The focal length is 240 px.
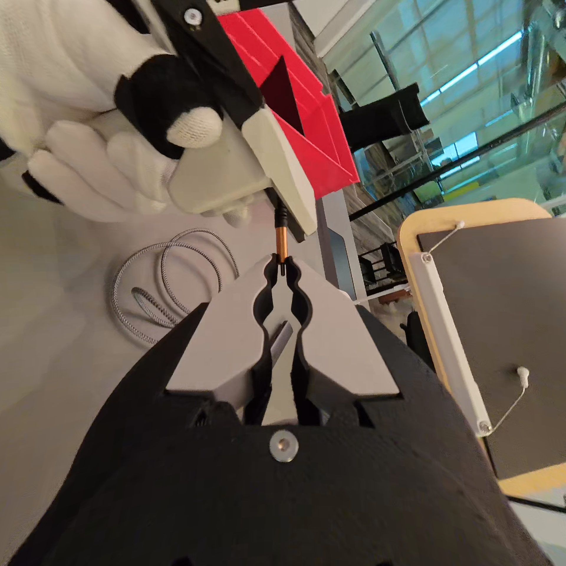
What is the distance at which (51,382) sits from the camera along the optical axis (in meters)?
0.153

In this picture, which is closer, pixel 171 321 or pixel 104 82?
pixel 104 82

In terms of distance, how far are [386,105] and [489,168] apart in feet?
17.692

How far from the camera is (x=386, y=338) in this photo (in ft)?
0.264

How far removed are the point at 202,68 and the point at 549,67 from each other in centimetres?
669.1

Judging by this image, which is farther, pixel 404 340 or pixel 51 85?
pixel 404 340

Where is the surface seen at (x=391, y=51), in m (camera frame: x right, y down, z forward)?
(1.968, -4.201, 4.314)

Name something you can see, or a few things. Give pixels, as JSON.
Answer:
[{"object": "grey braided cable", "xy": [164, 275]}, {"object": "red bin", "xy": [306, 122]}]

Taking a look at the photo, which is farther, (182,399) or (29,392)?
(29,392)

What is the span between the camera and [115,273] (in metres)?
0.199

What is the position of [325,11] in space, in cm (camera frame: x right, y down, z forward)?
(67.4, -429.2, 375.6)

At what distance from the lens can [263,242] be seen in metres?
0.354

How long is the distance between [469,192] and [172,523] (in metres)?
6.489

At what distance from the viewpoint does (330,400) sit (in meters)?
0.068

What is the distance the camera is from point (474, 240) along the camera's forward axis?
1.057ft

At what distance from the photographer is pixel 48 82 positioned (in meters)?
0.100

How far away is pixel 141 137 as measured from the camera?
11.2 centimetres

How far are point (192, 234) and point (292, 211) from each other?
0.187 m
